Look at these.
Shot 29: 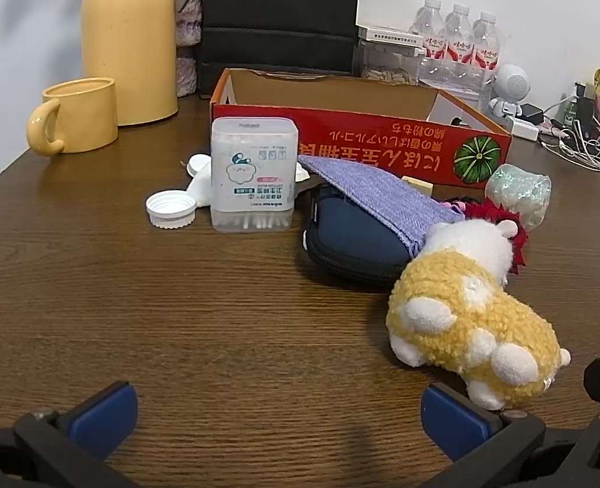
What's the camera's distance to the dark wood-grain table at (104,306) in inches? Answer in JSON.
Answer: {"estimate_in": 9.8}
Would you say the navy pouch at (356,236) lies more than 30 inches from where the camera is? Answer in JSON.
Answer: {"estimate": false}
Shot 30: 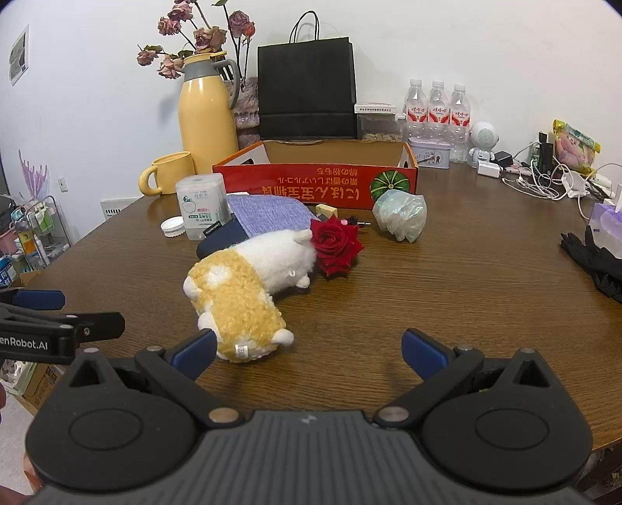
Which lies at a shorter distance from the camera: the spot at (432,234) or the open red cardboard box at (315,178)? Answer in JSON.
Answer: {"estimate": "spot at (432,234)"}
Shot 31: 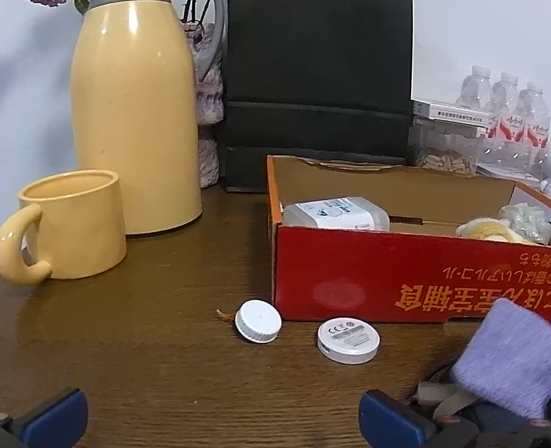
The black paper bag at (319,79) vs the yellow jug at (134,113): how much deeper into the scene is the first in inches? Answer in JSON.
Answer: {"estimate_in": 6.3}
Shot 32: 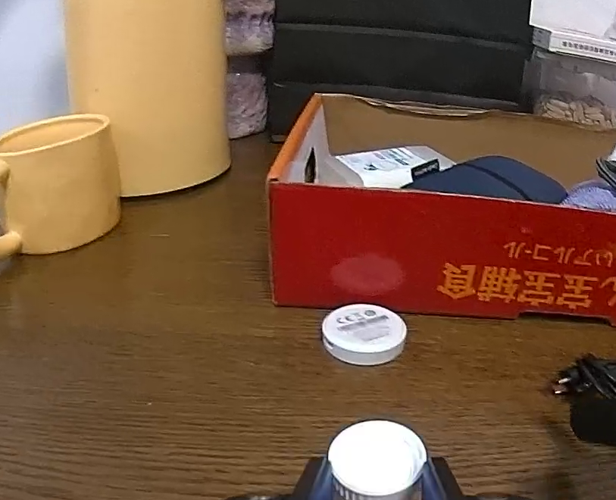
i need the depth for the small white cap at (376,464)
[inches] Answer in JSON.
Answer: {"estimate_in": 6.0}
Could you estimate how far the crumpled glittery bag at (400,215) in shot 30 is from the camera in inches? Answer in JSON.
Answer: {"estimate_in": 12.3}
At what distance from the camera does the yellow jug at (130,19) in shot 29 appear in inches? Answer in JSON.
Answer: {"estimate_in": 18.9}
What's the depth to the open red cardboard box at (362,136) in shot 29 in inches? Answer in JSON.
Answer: {"estimate_in": 16.8}
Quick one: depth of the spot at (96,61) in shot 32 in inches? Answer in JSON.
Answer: {"estimate_in": 15.6}
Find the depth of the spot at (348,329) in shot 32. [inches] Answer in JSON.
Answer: {"estimate_in": 10.4}
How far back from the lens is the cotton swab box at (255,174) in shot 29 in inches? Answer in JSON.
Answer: {"estimate_in": 12.2}
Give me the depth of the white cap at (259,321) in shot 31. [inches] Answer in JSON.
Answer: {"estimate_in": 10.0}
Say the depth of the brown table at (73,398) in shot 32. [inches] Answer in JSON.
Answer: {"estimate_in": 9.2}
